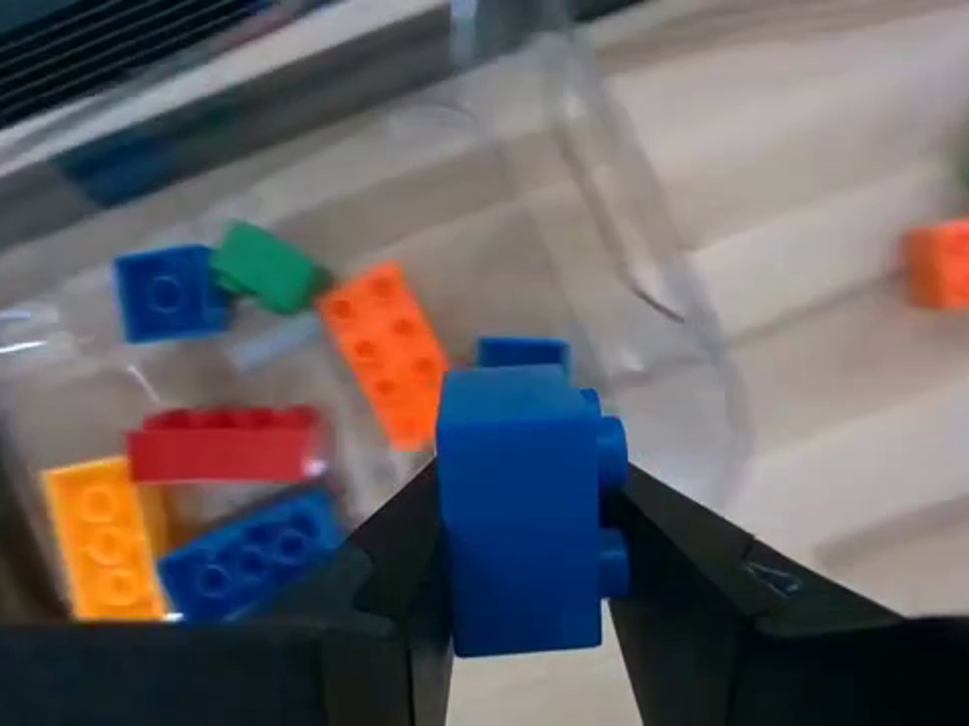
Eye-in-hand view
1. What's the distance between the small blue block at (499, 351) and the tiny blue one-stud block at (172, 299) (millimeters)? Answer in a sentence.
As the crow flies, the small blue block at (499, 351) to the tiny blue one-stud block at (172, 299) is 120 millimeters.
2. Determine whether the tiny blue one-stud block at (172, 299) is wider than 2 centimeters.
yes
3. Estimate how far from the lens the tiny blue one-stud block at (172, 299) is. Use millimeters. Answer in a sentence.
The range from the camera to the tiny blue one-stud block at (172, 299) is 236 millimeters.
